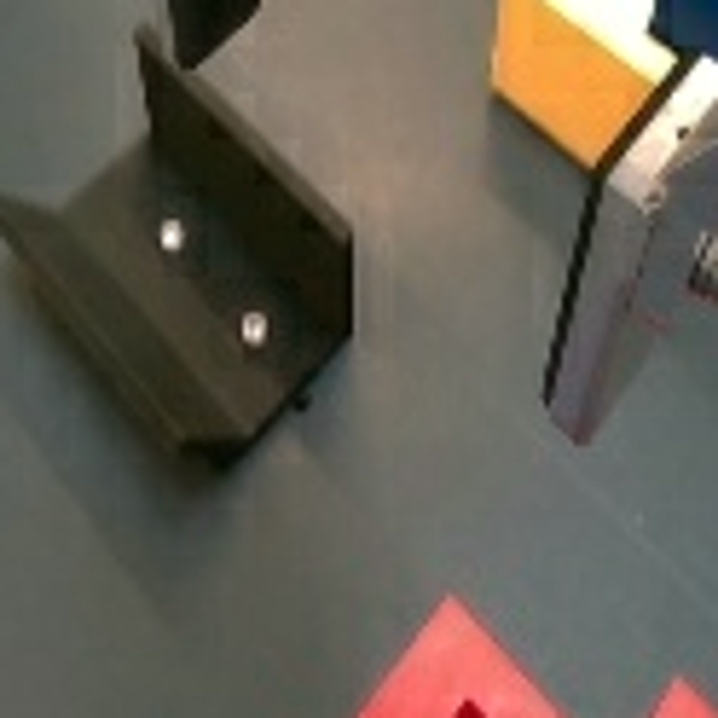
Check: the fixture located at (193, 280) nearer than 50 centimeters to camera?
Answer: Yes.
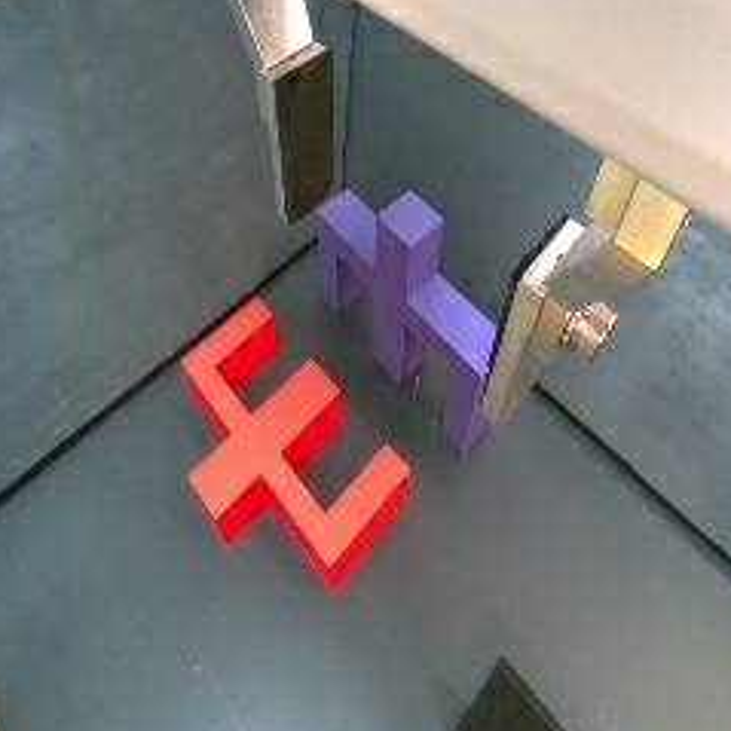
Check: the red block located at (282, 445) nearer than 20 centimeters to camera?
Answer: No.
